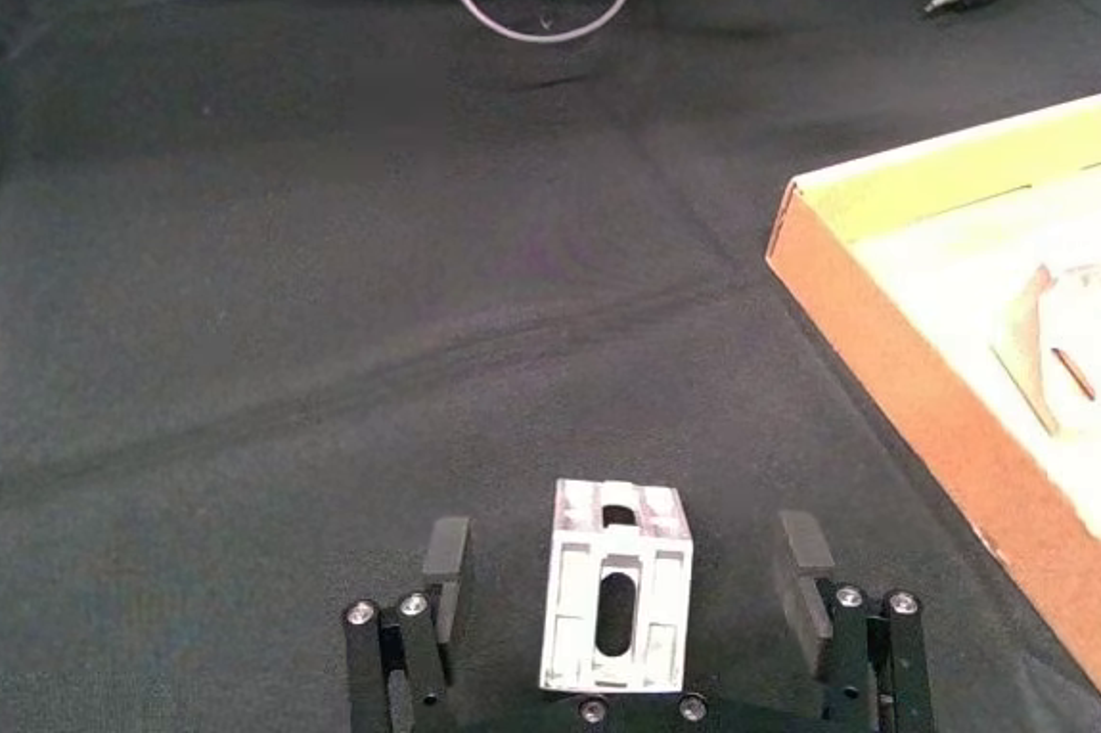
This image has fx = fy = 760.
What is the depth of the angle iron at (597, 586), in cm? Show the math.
Real size ≈ 3.4 cm
Opposite edges: (547, 582), (688, 595)
Size in the image = sqrt((688 - 547)^2 + (595 - 582)^2) = 142 px
Distance = focal length * real size / size in the image = 760 * 3.4 / 142 = 18.2 cm
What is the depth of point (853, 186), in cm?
26.2
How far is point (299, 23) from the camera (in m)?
0.37
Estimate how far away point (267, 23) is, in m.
0.37
